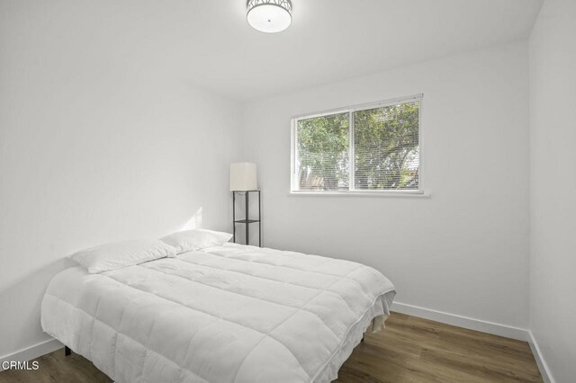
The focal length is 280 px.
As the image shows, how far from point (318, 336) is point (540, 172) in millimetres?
2013

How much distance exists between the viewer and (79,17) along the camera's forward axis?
2186 millimetres

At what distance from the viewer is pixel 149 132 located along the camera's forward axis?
9.87 ft

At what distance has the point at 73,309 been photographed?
6.23 ft

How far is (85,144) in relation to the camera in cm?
248

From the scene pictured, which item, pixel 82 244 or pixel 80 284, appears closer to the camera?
pixel 80 284

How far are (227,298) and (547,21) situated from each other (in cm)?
273

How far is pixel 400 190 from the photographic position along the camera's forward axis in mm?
2996

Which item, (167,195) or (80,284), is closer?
(80,284)

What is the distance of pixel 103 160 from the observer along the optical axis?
2609 mm

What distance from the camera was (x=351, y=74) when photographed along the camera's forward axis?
3137mm

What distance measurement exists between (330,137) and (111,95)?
2367mm

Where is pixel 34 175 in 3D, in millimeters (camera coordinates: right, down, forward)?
(-1951, -121, 2172)

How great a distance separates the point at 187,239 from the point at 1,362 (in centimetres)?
153

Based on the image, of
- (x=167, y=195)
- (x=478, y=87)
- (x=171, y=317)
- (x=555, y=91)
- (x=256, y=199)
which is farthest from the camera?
(x=256, y=199)

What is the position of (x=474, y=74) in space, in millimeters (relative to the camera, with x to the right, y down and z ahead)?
(1704, -1071, 2572)

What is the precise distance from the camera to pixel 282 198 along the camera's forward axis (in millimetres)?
3791

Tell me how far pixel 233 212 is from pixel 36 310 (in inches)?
88.1

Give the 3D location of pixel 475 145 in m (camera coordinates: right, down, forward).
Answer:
(1.71, -0.42, 2.57)

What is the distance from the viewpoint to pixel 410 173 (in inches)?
116

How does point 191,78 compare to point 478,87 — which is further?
point 191,78

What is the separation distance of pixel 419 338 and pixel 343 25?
267cm

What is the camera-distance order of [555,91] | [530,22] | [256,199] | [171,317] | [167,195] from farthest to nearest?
[256,199], [167,195], [530,22], [555,91], [171,317]
